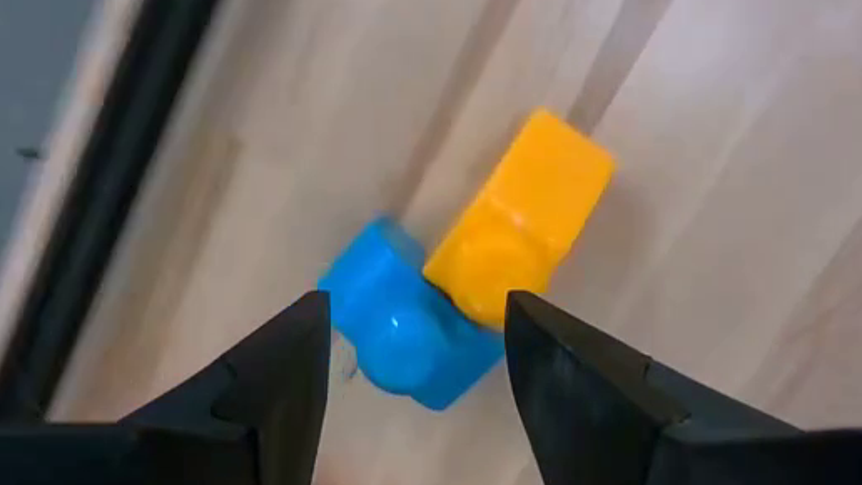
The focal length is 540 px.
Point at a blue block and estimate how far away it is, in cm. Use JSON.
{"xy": [428, 353], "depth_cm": 14.4}
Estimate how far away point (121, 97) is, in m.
0.19
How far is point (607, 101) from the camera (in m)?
0.18
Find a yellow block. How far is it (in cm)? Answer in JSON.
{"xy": [507, 245], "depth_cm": 14.7}
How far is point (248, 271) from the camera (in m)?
0.21
